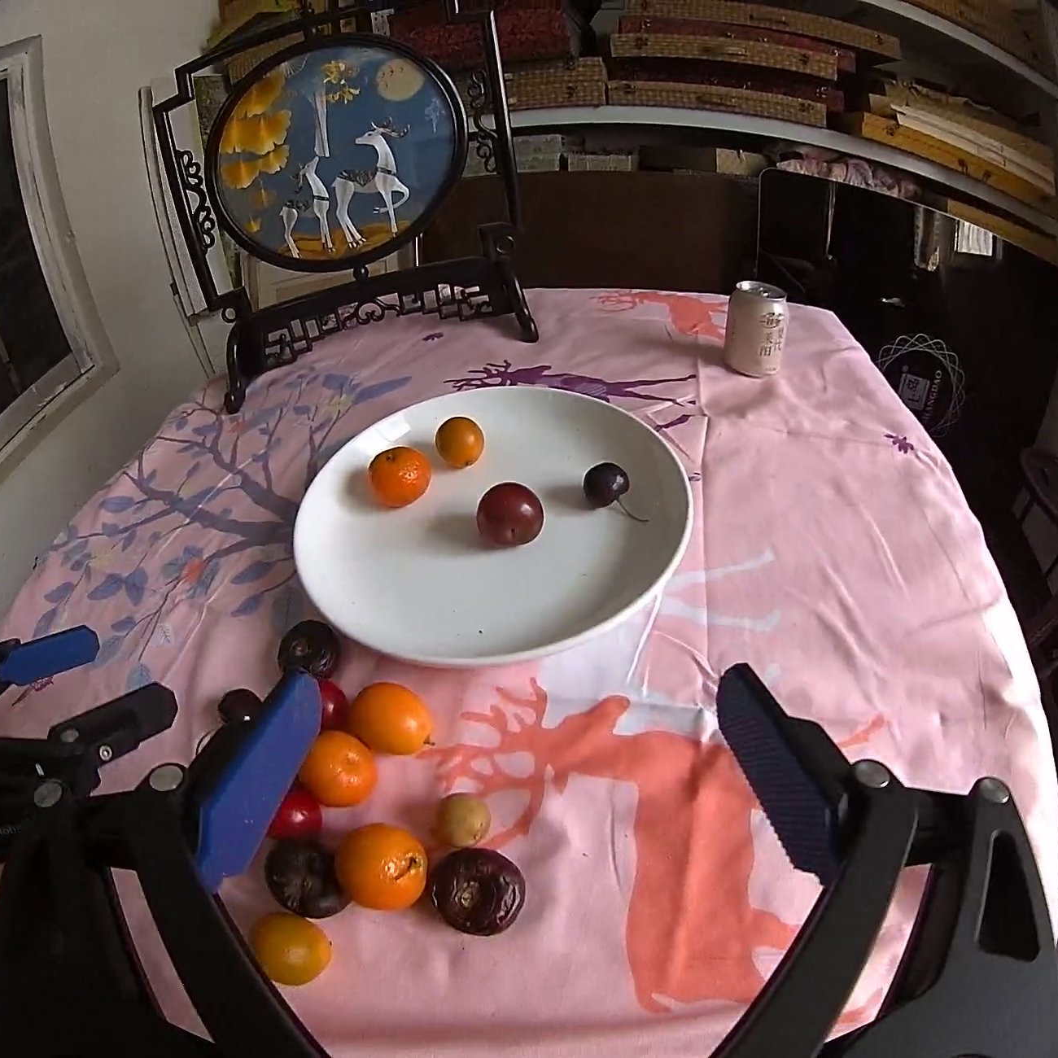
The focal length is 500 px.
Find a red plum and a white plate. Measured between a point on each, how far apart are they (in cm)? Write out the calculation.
Red plum: pixel (509, 512), depth ≈ 29.4 cm
White plate: pixel (447, 618), depth ≈ 28.0 cm
Offset in the image plane ≈ 7.0 cm
Depth offset = 29.4 - 28.0 = 1.4 cm
Total distance = √(offset in the image plane² + depth offset²) = √(7.0² + 1.4²) = 7.1 cm
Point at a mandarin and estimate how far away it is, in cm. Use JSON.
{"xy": [399, 477], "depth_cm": 33.0}
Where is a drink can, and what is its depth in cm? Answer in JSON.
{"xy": [758, 327], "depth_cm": 42.2}
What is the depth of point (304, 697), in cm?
10.3
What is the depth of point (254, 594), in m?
0.31
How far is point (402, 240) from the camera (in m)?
0.51
